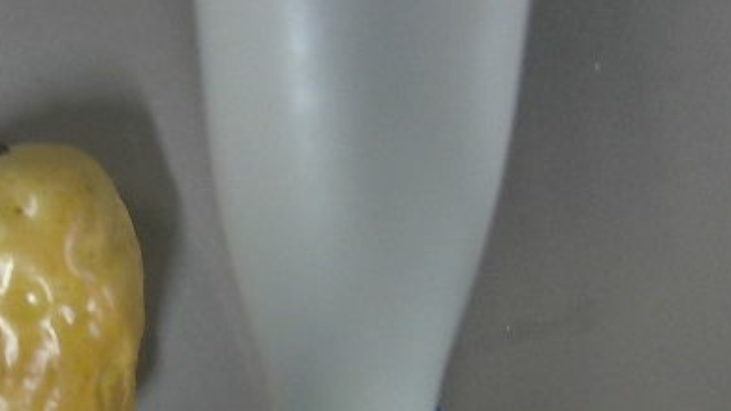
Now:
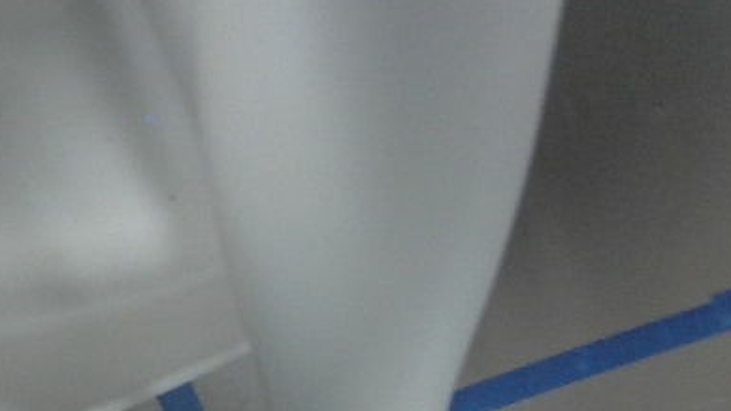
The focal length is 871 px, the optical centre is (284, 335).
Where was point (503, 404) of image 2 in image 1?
out of view
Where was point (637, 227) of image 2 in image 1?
out of view
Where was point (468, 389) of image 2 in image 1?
out of view
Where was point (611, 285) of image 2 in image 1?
out of view
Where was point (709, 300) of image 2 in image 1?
out of view
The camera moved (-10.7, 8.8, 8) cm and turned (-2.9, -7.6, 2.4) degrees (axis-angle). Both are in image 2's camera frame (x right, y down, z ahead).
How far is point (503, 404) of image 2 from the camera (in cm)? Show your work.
Match in image 1: out of view, so can't triangulate
Estimated depth ≈ 23.2 cm
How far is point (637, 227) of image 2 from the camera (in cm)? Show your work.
Match in image 1: out of view, so can't triangulate
Estimated depth ≈ 21.3 cm
